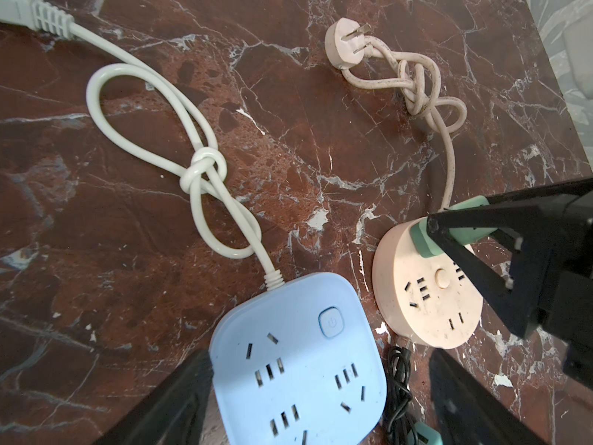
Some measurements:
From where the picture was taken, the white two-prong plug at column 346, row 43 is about 22.2 cm away.
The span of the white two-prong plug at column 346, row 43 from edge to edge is 3.7 cm.
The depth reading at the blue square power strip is 14.4 cm.
